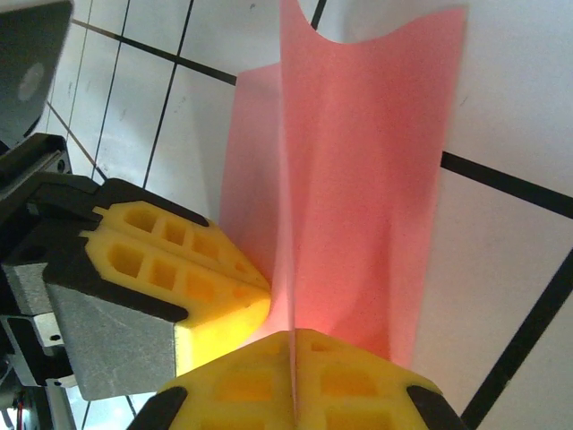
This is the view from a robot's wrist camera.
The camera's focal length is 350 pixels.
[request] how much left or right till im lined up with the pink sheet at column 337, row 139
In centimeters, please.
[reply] 1.4 centimeters to the right
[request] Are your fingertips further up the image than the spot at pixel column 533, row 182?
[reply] no
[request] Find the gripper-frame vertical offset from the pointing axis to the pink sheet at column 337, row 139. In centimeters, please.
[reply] 4.5 centimeters up
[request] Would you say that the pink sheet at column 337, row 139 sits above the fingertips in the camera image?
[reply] yes
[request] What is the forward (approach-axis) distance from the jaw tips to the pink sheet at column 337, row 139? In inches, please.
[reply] approx. 1.8 inches
